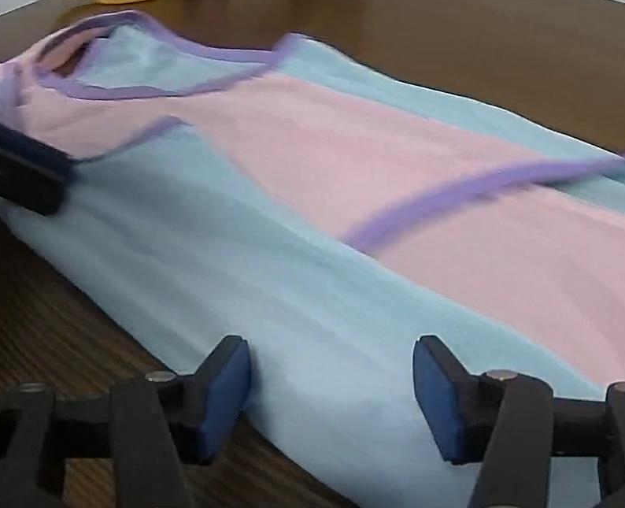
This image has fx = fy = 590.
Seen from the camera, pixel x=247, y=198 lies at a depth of 23 centimetres.
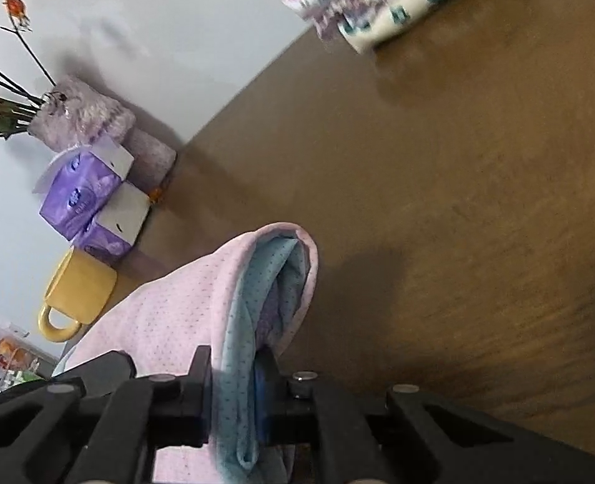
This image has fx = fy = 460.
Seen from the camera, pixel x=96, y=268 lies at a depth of 62 centimetres.
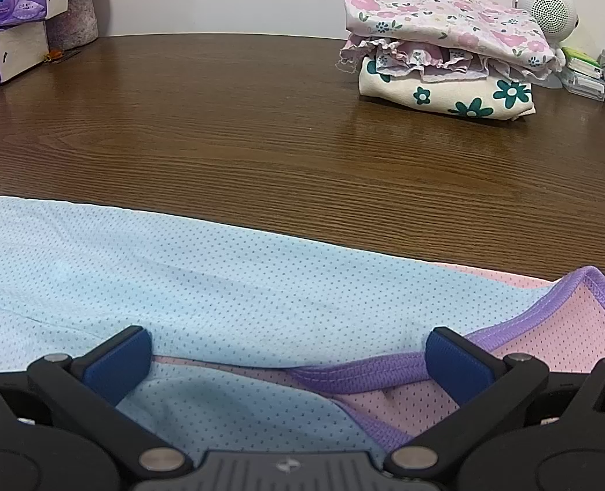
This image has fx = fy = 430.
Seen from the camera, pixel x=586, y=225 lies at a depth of 23 centimetres.
